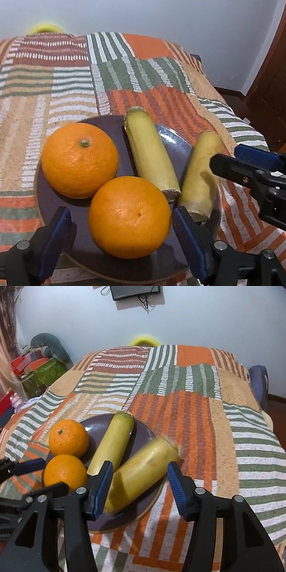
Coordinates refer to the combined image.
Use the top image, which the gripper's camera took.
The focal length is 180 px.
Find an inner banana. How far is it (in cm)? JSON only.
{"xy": [150, 156], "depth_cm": 17.5}
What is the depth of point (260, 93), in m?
1.47
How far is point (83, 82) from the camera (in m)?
0.31
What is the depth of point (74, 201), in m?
0.16
